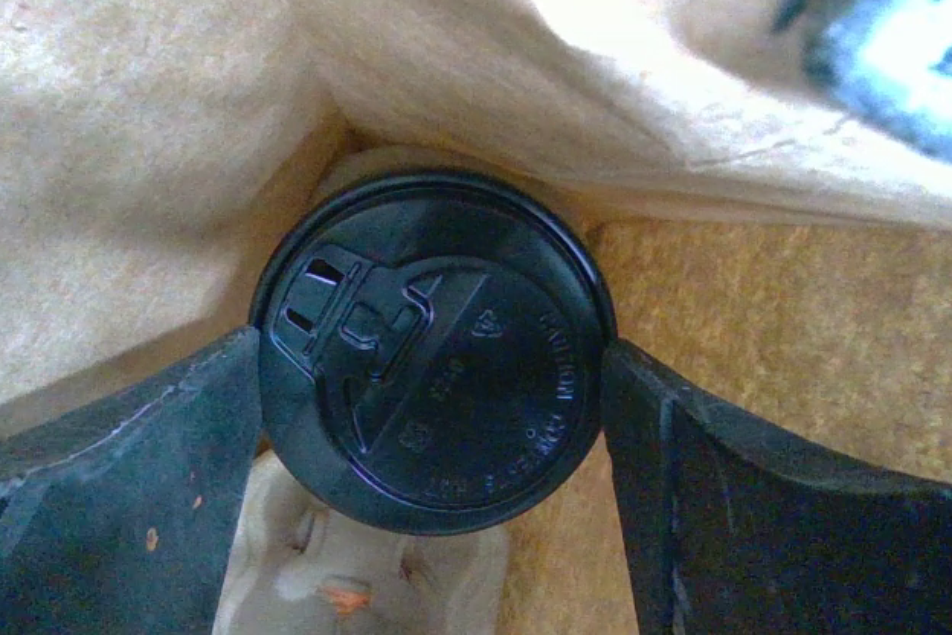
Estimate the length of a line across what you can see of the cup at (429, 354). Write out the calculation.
Actual size ≈ 8.1 cm
Opposite edges: (412, 532), (448, 173)
Size in pixels = sqrt((448 - 412)^2 + (532 - 173)^2) = 361 px
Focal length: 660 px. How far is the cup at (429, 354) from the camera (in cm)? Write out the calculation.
Depth = focal length * actual size / size in pixels = 660 * 8.1 / 361 = 14.8 cm
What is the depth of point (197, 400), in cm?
10.9
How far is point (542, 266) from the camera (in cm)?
13.7
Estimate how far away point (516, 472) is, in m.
0.144
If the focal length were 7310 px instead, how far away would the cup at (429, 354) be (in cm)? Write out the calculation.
Depth = focal length * actual size / size in pixels = 7310 * 8.1 / 361 = 164.0 cm
